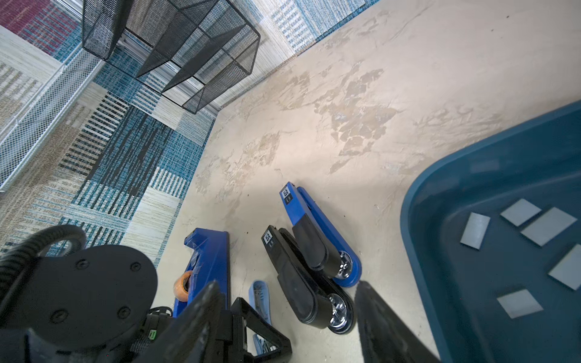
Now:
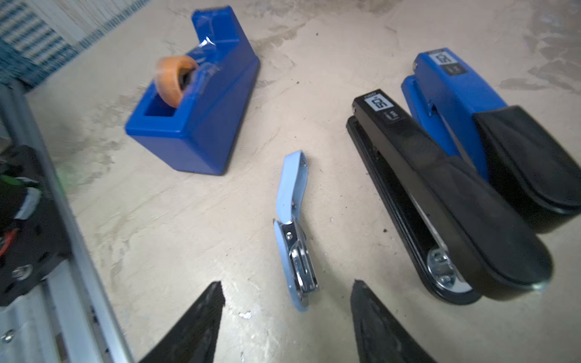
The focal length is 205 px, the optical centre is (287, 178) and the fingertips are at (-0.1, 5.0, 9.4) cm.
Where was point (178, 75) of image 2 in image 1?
[183, 286]
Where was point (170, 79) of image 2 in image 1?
[180, 291]
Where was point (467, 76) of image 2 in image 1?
[292, 201]
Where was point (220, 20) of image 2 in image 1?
[195, 237]
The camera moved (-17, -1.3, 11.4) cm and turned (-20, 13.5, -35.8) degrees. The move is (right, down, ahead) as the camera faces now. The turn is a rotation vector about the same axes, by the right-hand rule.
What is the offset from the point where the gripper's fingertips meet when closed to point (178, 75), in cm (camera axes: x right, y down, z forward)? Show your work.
Same point in image 1: (183, 286)
Lens distortion: small
Corrected for the turn = (183, 286) rotated by (20, -13.5, 35.8) degrees = (95, 118)
Parallax in x = 95 − 178 = -83 px
Pixels from centre = 95 − 287 = -192 px
Depth = (focal length × move right − pixels from centre × move ahead) / parallax = (205 × (-17) − (-192) × 11.4) / (-83) = (-3485 − (-2188.8)) / (-83) = -1296.2 / (-83) = 15.6 cm
Right of the camera ≈ -8.4 cm
Down from the camera ≈ -7.3 cm
From the fingertips = (right, down, depth) − fingertips = (-8.4, -7.3, 15.6) − (-0.1, 5.0, 9.4) = (-8.3, -12.3, 6.2) cm
Would the fingertips close on that exact spot? no
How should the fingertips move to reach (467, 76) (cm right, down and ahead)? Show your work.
Same point in image 1: (292, 201)
Lens distortion: small
Corrected for the turn = (292, 201) rotated by (20, -13.5, 35.8) degrees = (253, 116)
Parallax in x = 253 − 467 = -214 px
Pixels from centre = 253 − 287 = -34 px
Depth = (focal length × move right − pixels from centre × move ahead) / parallax = (205 × (-17) − (-34) × 11.4) / (-214) = (-3485 − (-387.6)) / (-214) = -3097.4 / (-214) = 14.5 cm
Right of the camera ≈ 12.8 cm
Down from the camera ≈ -6.7 cm
From the fingertips = (right, down, depth) − fingertips = (12.8, -6.7, 14.5) − (-0.1, 5.0, 9.4) = (12.9, -11.7, 5.1) cm
Would the fingertips close on that exact spot? no
